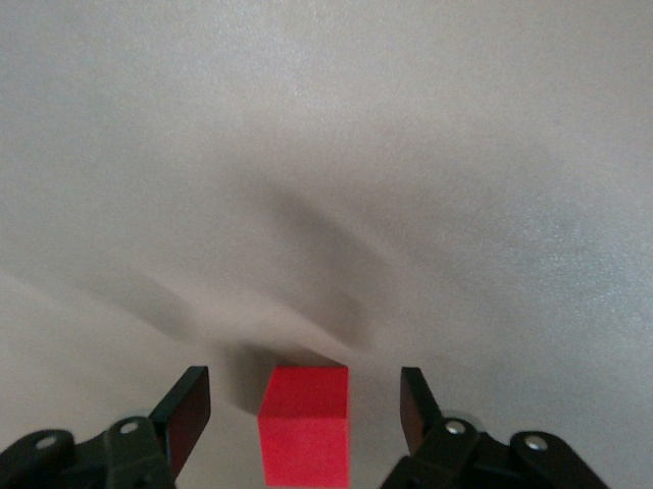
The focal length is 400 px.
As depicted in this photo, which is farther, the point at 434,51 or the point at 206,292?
the point at 206,292

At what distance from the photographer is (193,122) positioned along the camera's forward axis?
0.138m

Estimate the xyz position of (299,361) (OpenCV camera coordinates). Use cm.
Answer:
(-1.2, 4.6, 16.1)

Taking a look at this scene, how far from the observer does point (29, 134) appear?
144 millimetres

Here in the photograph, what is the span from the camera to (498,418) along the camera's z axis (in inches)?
6.29

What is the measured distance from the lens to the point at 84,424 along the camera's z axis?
18.1cm

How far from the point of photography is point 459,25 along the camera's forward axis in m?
0.122

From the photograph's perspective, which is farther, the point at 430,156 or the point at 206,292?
the point at 206,292

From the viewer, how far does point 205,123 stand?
0.137m

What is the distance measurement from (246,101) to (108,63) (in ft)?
0.162

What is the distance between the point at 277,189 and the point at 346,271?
0.129ft

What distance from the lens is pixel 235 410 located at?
170 millimetres

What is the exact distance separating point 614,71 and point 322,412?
14.5 cm

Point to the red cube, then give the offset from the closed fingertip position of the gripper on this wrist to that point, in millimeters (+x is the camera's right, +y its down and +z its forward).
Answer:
[305, 426], offset (2, -1, -28)

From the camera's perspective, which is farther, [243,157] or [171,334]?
[171,334]

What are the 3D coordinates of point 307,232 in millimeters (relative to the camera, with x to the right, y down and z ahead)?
(-8, -6, 145)

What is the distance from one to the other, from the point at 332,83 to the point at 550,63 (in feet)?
0.225

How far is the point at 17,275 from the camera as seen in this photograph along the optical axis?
162 mm
